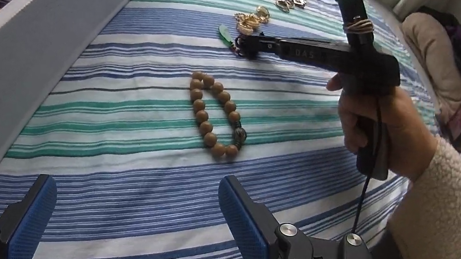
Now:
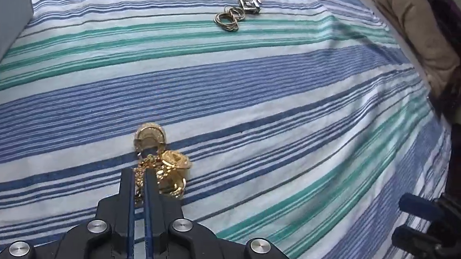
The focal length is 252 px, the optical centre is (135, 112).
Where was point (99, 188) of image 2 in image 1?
[212, 58]
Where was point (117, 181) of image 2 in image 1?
[223, 58]
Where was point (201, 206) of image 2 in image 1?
[267, 84]
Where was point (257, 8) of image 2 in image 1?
[303, 4]
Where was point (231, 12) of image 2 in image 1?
[285, 1]
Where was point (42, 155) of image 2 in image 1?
[178, 35]
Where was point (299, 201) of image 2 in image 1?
[322, 107]
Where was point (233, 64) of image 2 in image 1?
[285, 28]
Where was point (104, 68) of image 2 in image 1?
[211, 7]
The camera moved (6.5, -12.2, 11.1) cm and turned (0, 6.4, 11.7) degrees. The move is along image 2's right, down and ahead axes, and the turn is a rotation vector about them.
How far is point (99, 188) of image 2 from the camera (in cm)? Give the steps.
Match in image 1: (212, 58)
Lens distortion: small
With the camera's turn undone = (212, 58) rotated by (0, -6.4, -11.7) degrees = (170, 48)
Parallax in y = 48 - 188 = -140 px
Pixels from centre = 48 - 112 = -64 px
Depth = (focal length * move down - pixels from centre * move ahead) / parallax = (252 * (-12.2) - (-64) * 11.1) / (-140) = (-3074.4 - (-710.4)) / (-140) = -2364 / (-140) = 16.9 cm
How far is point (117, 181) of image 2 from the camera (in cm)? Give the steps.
Match in image 1: (223, 58)
Lens distortion: small
With the camera's turn undone = (223, 58) rotated by (0, -6.4, -11.7) degrees = (180, 46)
Parallax in y = 46 - 181 = -135 px
Pixels from centre = 46 - 112 = -66 px
Depth = (focal length * move down - pixels from centre * move ahead) / parallax = (252 * (-12.2) - (-66) * 11.1) / (-135) = (-3074.4 - (-732.6)) / (-135) = -2341.8 / (-135) = 17.3 cm
